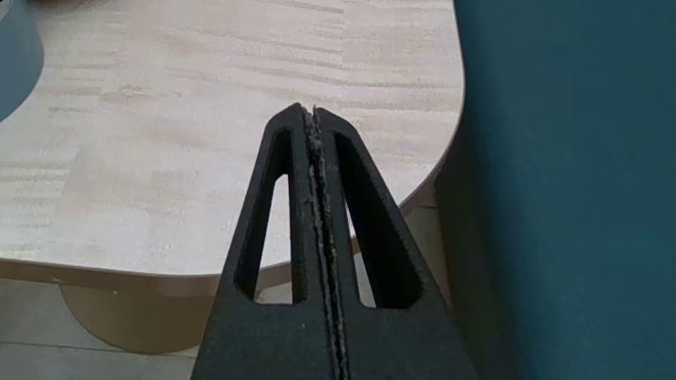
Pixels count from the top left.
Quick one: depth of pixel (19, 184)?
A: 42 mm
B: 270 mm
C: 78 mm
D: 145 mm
B
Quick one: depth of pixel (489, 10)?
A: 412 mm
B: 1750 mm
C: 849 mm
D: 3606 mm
C
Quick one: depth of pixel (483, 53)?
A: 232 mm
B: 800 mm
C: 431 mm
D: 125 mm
B
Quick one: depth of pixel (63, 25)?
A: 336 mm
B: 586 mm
A
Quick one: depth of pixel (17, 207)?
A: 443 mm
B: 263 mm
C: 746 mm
B
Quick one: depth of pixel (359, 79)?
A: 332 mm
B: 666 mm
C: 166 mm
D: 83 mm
A
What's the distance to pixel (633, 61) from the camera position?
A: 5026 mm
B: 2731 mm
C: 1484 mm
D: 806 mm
D
